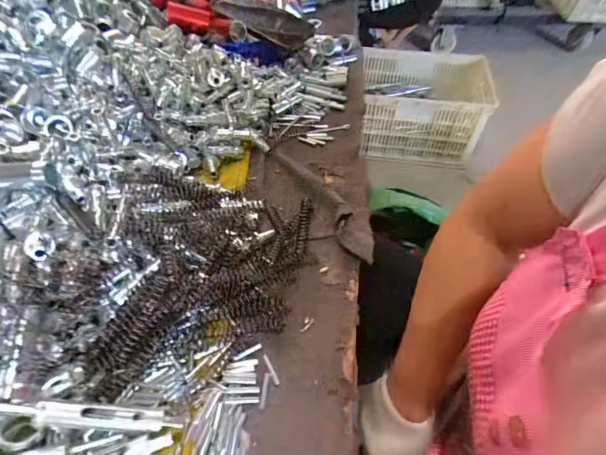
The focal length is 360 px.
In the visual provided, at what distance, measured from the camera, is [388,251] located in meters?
0.962

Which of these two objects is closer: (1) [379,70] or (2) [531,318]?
(2) [531,318]

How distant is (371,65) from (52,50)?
1.148m

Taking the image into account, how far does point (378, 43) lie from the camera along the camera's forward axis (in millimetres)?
1598

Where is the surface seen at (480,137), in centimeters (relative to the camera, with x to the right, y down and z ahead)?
(59.3, -30.2, 121.0)

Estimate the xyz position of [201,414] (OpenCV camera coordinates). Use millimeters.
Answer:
(-81, 149, 288)

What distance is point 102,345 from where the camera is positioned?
0.310 m

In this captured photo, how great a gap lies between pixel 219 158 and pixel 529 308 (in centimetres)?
37.7

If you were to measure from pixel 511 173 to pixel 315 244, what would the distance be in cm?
20.1

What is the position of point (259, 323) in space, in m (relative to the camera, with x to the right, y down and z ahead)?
(-0.041, 0.089, 0.335)

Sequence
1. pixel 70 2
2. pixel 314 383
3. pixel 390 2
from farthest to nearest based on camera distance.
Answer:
pixel 390 2 → pixel 70 2 → pixel 314 383

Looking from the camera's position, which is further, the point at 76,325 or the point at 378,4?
the point at 378,4

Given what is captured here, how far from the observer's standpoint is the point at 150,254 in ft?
1.149

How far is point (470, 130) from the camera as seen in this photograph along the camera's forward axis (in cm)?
120.3

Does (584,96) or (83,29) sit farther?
(83,29)

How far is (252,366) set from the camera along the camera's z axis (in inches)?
12.58

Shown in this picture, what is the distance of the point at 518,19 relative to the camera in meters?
1.670

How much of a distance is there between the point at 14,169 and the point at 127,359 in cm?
21.0

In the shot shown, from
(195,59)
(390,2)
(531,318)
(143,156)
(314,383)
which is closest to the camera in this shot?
(531,318)

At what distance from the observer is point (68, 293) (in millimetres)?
318

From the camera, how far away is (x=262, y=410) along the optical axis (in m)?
0.297

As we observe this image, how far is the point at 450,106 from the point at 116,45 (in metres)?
0.965

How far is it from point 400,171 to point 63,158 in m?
1.190
